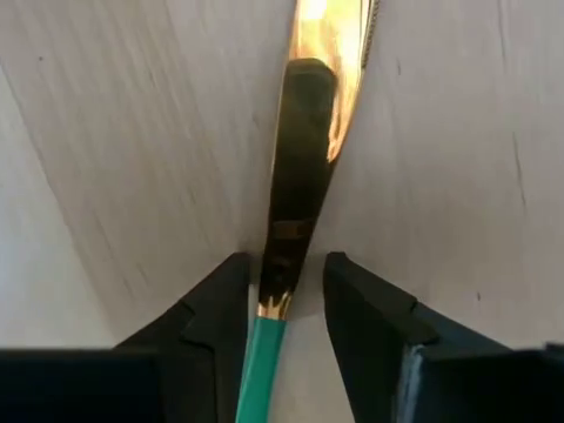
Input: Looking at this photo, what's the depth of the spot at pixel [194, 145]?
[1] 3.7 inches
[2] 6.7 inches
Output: 1
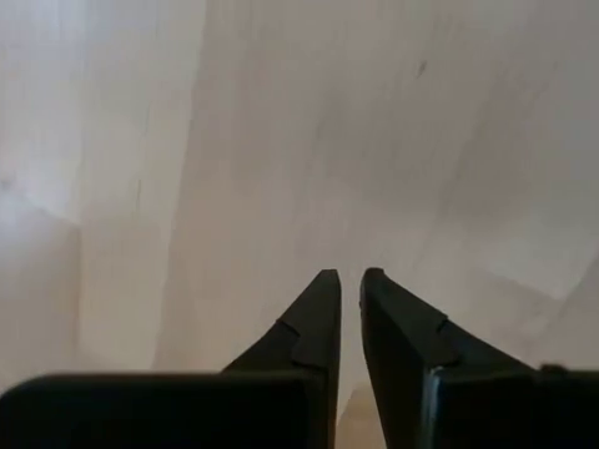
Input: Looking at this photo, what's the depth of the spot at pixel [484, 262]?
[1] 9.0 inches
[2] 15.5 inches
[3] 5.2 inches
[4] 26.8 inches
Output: 3
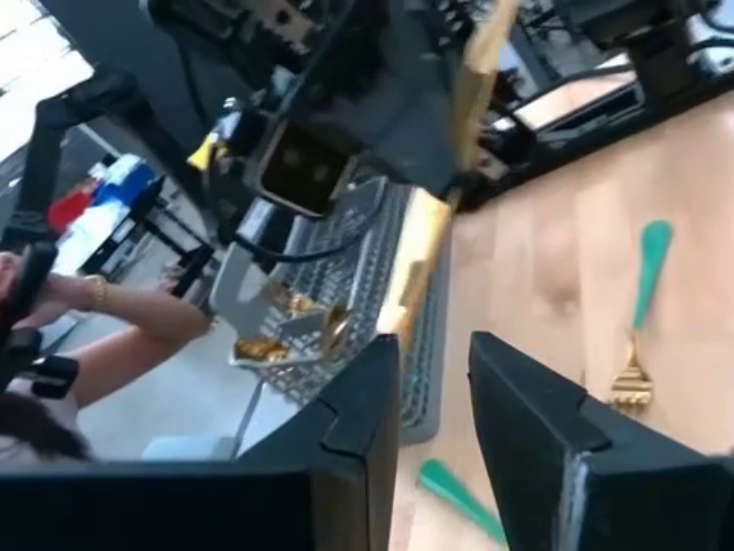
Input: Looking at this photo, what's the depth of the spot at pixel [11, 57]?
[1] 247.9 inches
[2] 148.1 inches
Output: 2
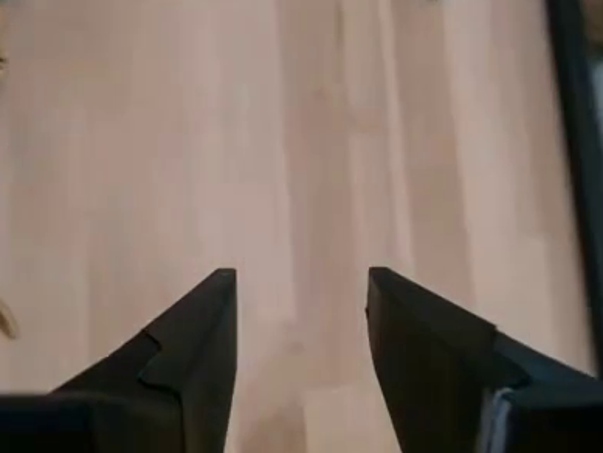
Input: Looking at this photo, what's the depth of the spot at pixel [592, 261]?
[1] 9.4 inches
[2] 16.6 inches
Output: 2
